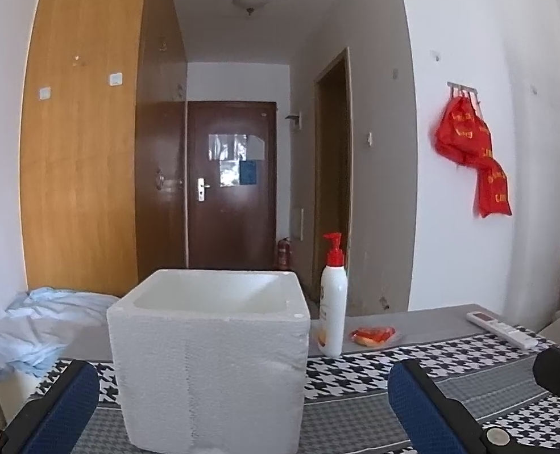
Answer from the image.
<question>What's the front-to-back distance from the point at (104, 299) to the point at (353, 172), relative to the camera (meters)? Answer in a sentence.</question>
<answer>The point at (353, 172) is more remote from the camera than the point at (104, 299) by 0.96 m.</answer>
<question>Please give distance of the point at (353, 172) from the point at (149, 328). Measure in meters. Answer in a sentence.</question>
<answer>From the point at (353, 172) to the point at (149, 328) it is 2.18 m.</answer>
<question>What's the depth to the point at (476, 88) (meters)? Answer in a sentence.</question>
<answer>The point at (476, 88) has a depth from the camera of 1.56 m.</answer>
<question>need distance the point at (438, 62) to the point at (476, 88)
Measure in meters. Answer in a sentence.</question>
<answer>The vector from the point at (438, 62) to the point at (476, 88) has a length of 0.26 m.</answer>
<question>distance camera the point at (363, 272)
Measure in meters. Answer in a sentence.</question>
<answer>Judging by eye, the point at (363, 272) is 2.15 m from the camera.</answer>
<question>Roughly how far is the point at (104, 299) from the point at (181, 378) in the actual scene (meters)? Answer in a sentence.</question>
<answer>The segment joining the point at (104, 299) and the point at (181, 378) has a length of 1.28 m.</answer>
<question>Distance to the point at (438, 62) exceeds distance to the point at (181, 378) by how much (meters)? Answer in a sentence.</question>
<answer>Along the optical axis, the point at (438, 62) is offset behind the point at (181, 378) by 1.23 m.</answer>
